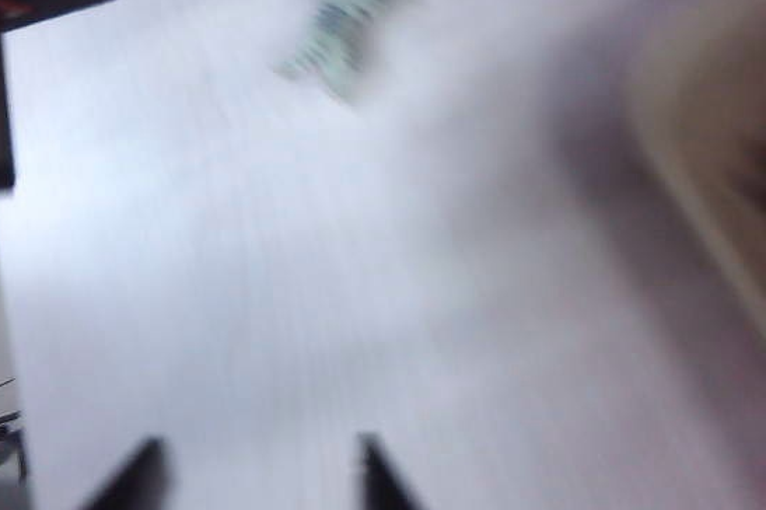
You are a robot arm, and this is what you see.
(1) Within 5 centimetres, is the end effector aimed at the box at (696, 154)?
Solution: No.
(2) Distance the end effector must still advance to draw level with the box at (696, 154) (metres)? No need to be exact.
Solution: I'd say 0.13 metres.
